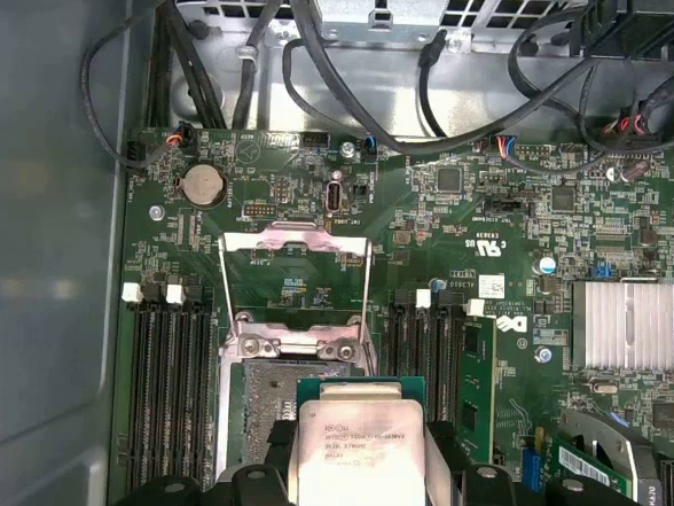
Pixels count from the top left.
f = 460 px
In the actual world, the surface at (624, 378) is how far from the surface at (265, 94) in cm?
23.6 cm

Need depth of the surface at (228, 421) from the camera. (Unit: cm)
21.8 cm

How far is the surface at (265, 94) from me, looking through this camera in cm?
25.0 cm

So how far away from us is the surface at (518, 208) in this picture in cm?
21.9 cm

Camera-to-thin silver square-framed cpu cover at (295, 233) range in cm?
22.1 cm

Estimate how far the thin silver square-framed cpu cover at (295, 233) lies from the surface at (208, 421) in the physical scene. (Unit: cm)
10.1 cm

